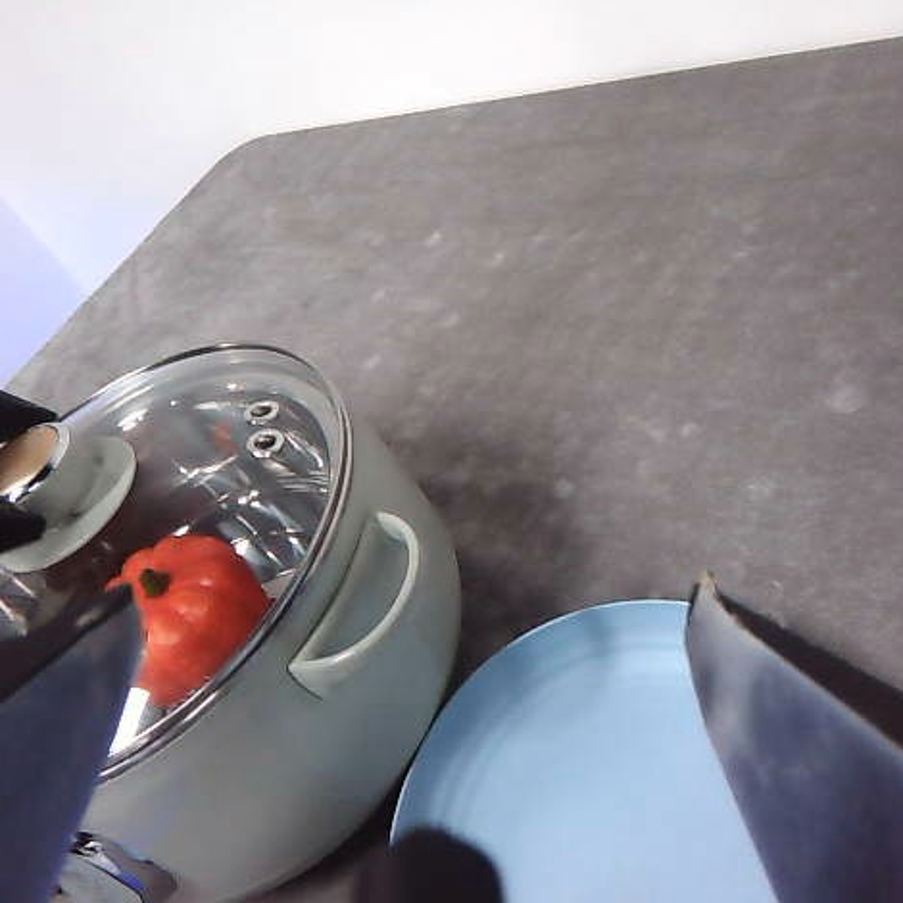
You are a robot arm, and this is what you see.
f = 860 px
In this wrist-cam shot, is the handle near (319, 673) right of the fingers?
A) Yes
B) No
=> B) No
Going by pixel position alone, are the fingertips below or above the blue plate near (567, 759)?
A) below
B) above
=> B) above
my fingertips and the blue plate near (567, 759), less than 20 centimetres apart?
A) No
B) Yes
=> A) No
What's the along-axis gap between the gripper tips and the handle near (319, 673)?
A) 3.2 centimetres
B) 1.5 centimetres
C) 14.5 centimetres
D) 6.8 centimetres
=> C) 14.5 centimetres
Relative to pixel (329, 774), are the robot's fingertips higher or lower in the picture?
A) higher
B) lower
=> A) higher
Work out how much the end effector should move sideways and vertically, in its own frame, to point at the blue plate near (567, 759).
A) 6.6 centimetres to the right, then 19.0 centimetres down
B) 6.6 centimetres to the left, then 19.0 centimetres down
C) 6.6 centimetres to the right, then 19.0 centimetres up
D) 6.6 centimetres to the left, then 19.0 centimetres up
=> A) 6.6 centimetres to the right, then 19.0 centimetres down
